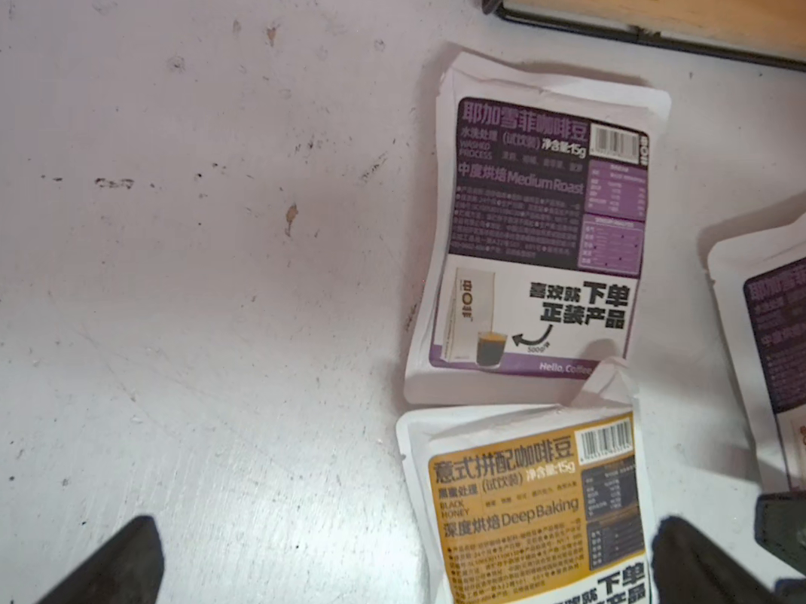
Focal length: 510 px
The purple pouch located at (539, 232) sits twelve centimetres from the gripper's fingertips.
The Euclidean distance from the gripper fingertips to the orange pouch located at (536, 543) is eleven centimetres.
